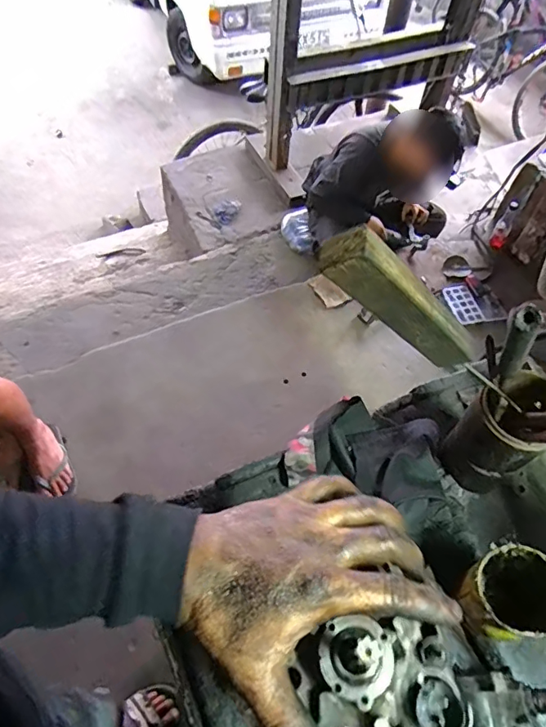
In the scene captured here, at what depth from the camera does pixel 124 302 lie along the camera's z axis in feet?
6.794

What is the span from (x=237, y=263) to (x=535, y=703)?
81.53 inches

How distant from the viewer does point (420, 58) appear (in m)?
2.327

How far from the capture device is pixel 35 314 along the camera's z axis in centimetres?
208.9

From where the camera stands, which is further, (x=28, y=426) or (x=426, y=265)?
(x=426, y=265)

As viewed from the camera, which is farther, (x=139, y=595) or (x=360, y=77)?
(x=360, y=77)

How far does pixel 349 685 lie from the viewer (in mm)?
281

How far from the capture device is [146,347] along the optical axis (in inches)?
64.79

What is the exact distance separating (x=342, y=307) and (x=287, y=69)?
3.597ft

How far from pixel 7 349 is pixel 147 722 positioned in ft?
4.720

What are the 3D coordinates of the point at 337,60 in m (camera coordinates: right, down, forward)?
(0.289, -1.365, 2.217)

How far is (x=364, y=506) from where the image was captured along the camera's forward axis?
332mm

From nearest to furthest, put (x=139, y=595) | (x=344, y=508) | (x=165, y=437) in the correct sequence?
(x=139, y=595), (x=344, y=508), (x=165, y=437)

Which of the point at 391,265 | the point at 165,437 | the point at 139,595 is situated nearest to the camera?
the point at 391,265

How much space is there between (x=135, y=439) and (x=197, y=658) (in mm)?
1184

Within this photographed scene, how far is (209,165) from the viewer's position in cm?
250.2

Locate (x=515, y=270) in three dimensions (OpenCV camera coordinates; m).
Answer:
(0.959, -0.367, 1.951)

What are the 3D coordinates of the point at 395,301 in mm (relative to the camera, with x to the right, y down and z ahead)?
(67, -34, 271)

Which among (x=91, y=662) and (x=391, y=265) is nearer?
(x=391, y=265)

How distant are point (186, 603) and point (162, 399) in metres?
1.392

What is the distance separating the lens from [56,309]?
206.9cm

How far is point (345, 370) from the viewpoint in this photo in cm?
170.6

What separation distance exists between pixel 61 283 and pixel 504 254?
6.592ft
